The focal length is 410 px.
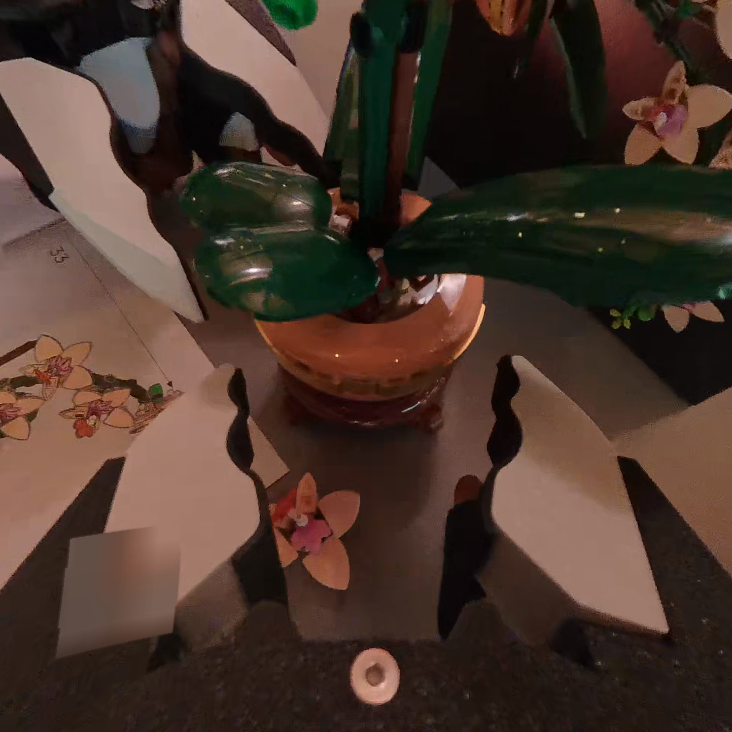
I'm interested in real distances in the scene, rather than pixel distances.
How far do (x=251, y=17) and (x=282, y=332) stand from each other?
0.130m

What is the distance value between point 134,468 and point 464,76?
0.232 metres

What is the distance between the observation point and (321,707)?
4.4 cm

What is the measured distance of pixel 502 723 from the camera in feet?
0.138

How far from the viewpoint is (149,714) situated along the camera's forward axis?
44mm

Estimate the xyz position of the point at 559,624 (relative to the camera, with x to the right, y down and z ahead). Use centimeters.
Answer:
(2.9, 3.9, 5.8)

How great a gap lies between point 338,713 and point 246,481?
0.146 feet

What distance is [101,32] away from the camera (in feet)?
0.515

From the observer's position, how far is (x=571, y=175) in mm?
81

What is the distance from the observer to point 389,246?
10.8 cm

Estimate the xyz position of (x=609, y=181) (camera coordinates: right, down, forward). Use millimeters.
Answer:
(44, -33, 75)

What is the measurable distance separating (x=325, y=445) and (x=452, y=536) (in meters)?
0.067

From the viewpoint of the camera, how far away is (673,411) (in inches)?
7.52

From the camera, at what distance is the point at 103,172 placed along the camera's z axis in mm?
141

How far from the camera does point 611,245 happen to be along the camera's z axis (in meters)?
0.067

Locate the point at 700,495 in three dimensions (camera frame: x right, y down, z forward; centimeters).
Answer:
(14.8, 5.8, 17.3)

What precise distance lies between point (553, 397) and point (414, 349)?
4.1cm
